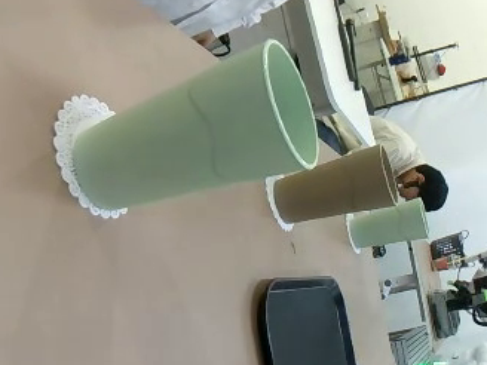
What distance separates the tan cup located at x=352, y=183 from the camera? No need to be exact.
686 mm
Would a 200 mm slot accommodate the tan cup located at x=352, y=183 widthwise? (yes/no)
yes
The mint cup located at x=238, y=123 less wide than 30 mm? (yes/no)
no
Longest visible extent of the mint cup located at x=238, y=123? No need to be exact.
172 mm
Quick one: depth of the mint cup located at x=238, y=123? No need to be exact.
307 mm
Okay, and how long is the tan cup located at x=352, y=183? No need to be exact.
166 mm
